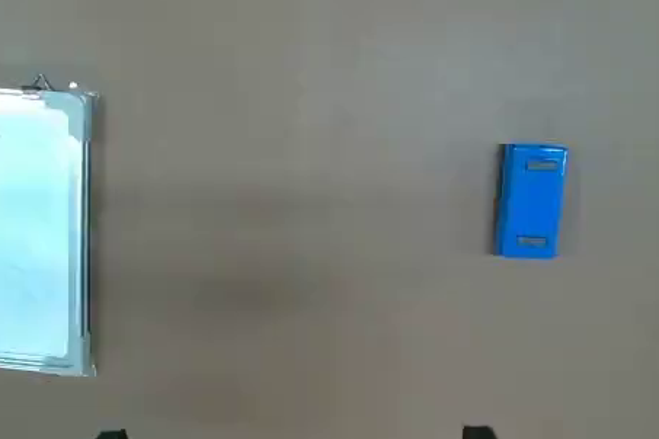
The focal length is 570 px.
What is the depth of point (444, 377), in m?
0.60
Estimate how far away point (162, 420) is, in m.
0.62
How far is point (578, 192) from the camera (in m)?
0.56
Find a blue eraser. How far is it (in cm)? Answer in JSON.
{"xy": [536, 166], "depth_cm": 52.4}
